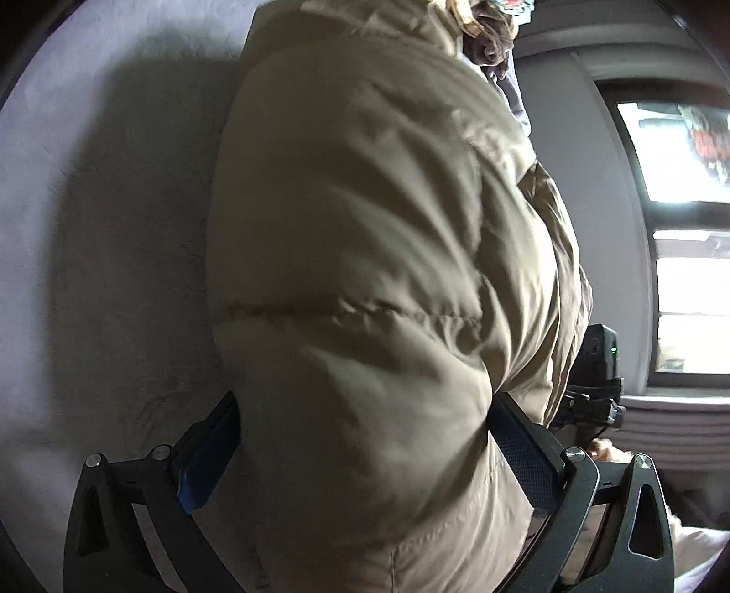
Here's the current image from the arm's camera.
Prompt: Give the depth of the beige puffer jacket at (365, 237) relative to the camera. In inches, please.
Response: 2.8 inches.

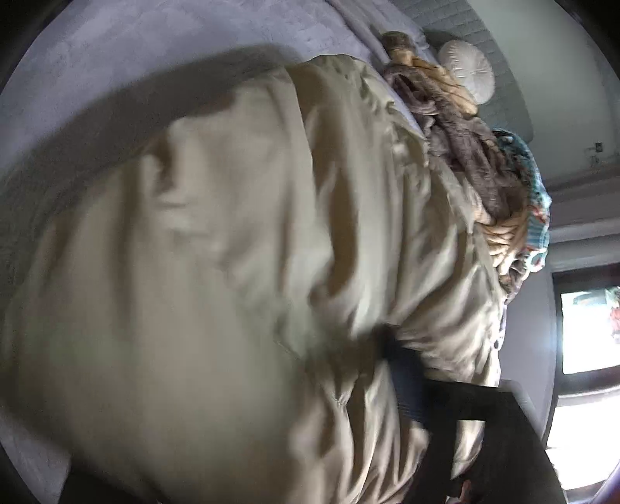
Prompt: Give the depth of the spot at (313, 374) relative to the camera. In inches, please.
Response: 3.0 inches.

